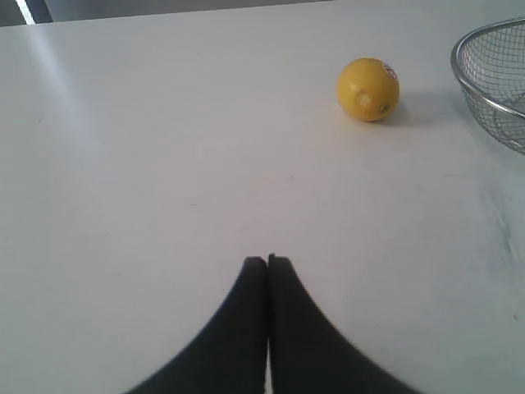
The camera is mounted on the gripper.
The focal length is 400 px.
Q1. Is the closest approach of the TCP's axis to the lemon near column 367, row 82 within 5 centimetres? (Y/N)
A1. N

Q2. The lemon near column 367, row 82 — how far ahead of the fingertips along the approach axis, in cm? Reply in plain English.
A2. Roughly 27.1 centimetres ahead of the tips.

